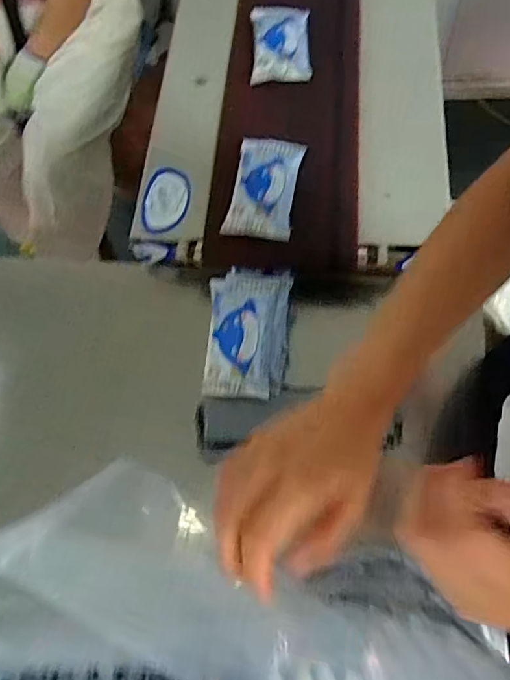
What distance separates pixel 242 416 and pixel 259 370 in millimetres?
62

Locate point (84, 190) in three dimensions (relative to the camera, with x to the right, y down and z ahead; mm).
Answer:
(-333, -305, 1012)

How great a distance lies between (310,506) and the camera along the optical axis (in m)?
0.31

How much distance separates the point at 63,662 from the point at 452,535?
1.052 feet

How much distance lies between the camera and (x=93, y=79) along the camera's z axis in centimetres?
97.4

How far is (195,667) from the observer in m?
0.40

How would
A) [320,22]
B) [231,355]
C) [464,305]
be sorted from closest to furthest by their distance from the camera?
[464,305]
[231,355]
[320,22]

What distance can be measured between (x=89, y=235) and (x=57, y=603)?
800 mm

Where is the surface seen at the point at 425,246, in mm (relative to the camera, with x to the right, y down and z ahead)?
(132, -75, 383)

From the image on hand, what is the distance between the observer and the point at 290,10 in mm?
737

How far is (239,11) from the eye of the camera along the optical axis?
0.77 meters

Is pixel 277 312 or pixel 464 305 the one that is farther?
pixel 277 312

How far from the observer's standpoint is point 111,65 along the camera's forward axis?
0.98 metres

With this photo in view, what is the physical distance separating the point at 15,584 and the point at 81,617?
6.2 centimetres

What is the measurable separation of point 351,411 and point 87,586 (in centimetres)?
23.4

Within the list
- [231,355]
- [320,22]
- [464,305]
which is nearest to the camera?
[464,305]

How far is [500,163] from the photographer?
35.5 centimetres

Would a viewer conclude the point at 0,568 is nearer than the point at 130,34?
Yes

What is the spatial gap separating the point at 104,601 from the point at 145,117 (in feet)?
4.10

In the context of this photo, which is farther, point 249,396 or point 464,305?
point 249,396

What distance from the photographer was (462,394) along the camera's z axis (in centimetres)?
58.2

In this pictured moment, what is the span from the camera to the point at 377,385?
36.0 centimetres

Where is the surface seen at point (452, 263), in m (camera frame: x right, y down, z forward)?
(0.154, -0.063, 0.387)
